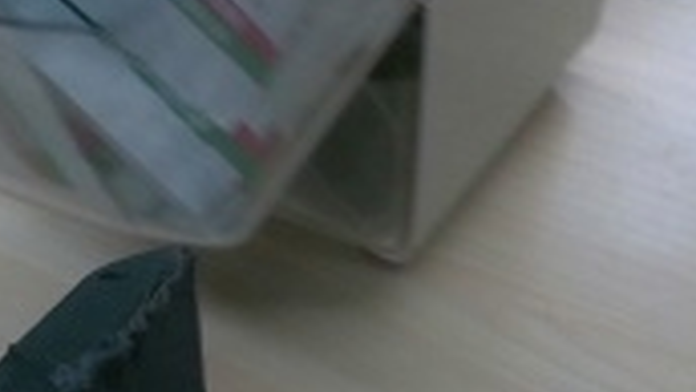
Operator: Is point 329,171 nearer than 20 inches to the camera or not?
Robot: yes
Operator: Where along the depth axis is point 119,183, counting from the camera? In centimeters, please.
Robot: around 16.0 centimeters
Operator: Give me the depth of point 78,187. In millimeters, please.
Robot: around 168 millimeters
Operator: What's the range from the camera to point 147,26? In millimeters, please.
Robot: around 144 millimeters
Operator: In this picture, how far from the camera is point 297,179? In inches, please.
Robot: around 10.1 inches
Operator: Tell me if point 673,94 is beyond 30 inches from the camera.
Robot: no
